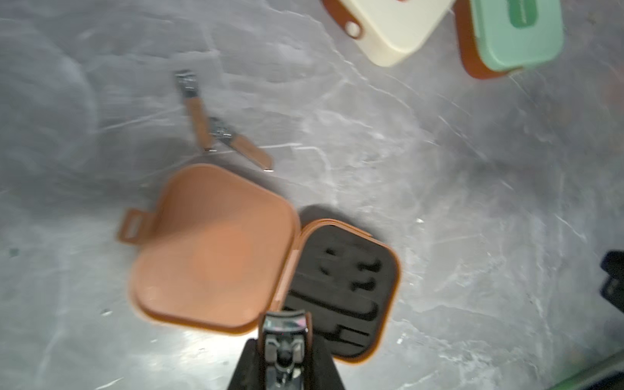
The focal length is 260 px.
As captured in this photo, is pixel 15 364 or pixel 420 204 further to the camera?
pixel 420 204

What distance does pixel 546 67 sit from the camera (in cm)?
33.7

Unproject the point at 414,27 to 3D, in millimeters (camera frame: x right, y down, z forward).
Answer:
(88, -136, 237)

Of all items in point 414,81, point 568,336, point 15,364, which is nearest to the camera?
point 15,364

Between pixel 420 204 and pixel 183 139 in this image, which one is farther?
pixel 420 204

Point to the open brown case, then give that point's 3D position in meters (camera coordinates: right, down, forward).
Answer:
(213, 248), at (-0.077, 0.039, 0.190)

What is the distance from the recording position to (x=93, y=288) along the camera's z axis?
17.4 cm

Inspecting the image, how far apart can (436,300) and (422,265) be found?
40 mm

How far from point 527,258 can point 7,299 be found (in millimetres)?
495

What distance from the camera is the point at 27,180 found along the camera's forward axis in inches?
6.39

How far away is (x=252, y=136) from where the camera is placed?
0.215m

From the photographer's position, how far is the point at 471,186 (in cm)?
29.5

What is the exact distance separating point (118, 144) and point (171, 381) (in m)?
0.179

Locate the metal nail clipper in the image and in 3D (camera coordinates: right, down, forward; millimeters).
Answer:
(284, 334), at (-9, 42, 80)

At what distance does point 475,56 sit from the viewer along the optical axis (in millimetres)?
282

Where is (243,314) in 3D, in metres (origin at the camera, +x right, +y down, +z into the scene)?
(-0.055, 0.090, 0.197)

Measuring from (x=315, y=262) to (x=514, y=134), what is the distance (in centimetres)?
27.6

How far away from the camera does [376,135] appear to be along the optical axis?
25.6 centimetres

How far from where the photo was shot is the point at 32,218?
163 millimetres
